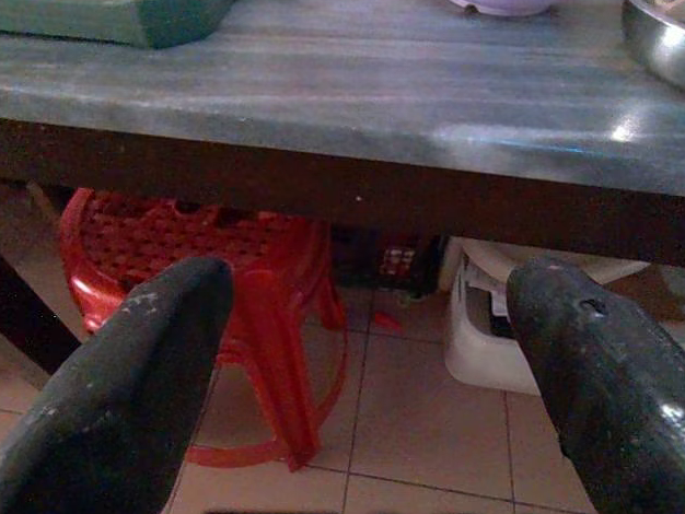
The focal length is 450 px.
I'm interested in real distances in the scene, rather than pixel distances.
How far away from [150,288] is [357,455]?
2.624 feet

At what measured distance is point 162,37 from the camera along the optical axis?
0.23 meters

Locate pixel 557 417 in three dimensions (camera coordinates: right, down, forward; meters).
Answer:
(0.038, 0.028, 0.078)

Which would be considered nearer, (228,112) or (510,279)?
(510,279)

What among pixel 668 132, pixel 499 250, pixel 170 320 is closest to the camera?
pixel 170 320

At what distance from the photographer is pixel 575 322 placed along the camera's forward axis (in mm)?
74

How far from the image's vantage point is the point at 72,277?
46.8 cm

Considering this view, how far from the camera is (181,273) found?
3.29 inches

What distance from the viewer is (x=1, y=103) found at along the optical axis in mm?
214

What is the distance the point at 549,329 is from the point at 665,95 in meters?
0.19

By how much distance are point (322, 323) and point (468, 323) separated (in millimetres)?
301

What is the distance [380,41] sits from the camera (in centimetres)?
24.1

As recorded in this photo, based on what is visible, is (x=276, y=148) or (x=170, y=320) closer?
(x=170, y=320)

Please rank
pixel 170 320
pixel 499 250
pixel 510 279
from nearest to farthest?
pixel 170 320 < pixel 510 279 < pixel 499 250

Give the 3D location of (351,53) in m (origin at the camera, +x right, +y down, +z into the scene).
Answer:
(0.005, -0.107, 0.231)

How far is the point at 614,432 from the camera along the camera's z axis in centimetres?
6.3

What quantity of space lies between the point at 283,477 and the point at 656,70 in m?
0.78

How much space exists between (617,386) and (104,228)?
525mm

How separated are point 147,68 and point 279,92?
71 millimetres

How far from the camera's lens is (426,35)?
248 mm

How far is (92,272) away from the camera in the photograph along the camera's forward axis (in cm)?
46.2

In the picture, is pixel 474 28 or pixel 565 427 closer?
pixel 565 427

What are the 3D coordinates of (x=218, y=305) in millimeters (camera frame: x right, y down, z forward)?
(-25, 10, 91)
